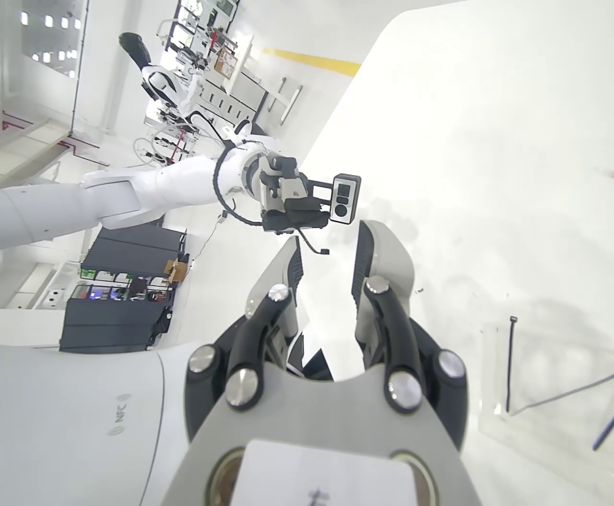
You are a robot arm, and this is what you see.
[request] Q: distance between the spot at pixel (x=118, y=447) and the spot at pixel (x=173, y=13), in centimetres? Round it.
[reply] 702 cm.
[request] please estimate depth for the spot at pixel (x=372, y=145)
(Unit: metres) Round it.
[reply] 0.43 m.
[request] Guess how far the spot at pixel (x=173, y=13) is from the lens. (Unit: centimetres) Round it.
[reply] 440 cm.
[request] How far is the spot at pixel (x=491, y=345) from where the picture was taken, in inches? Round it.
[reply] 9 in.
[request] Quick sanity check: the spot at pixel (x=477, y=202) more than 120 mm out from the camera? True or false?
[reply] True.
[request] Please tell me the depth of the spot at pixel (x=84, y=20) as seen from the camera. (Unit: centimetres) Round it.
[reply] 403 cm.
